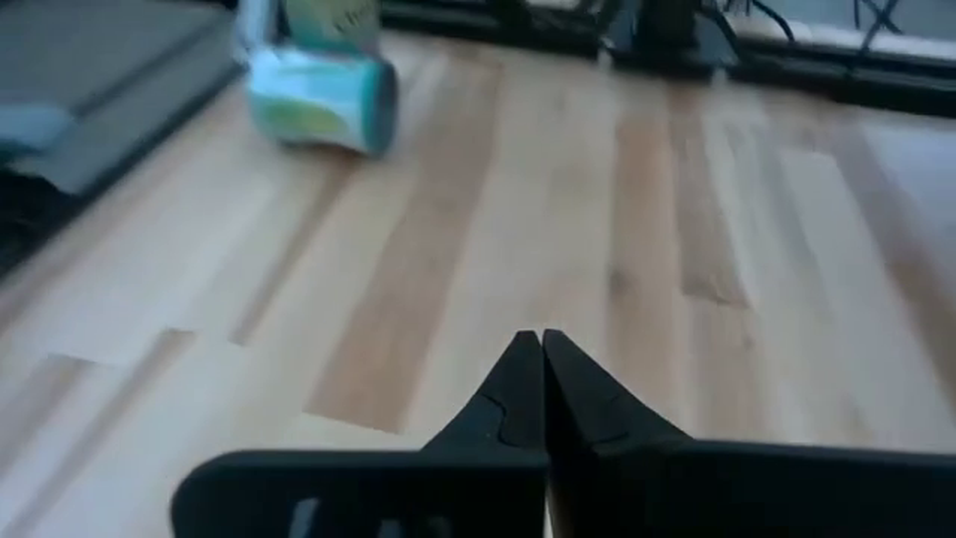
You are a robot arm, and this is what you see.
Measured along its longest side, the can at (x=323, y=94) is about 0.100 meters.
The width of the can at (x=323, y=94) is 0.061 meters.
